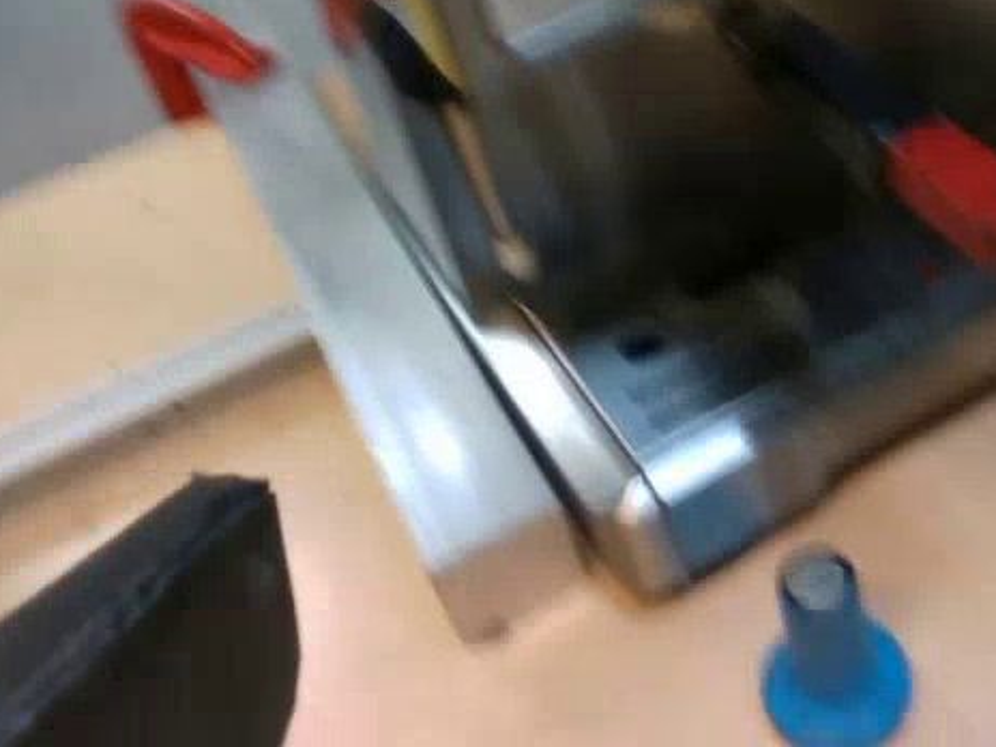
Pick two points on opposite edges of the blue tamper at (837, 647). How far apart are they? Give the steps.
True size ≈ 4.5 cm
Opposite edges: (769, 647), (900, 647)
Apparent size = 900 - 769 = 131 px
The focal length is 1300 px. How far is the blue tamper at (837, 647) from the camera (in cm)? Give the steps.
Depth = focal length * true size / apparent size = 1300 * 4.5 / 131 = 44.7 cm
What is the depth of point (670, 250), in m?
0.55
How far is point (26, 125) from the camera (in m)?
0.93
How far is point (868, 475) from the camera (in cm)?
51.2
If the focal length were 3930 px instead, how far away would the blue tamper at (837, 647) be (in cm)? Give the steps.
Depth = focal length * true size / apparent size = 3930 * 4.5 / 131 = 135.0 cm
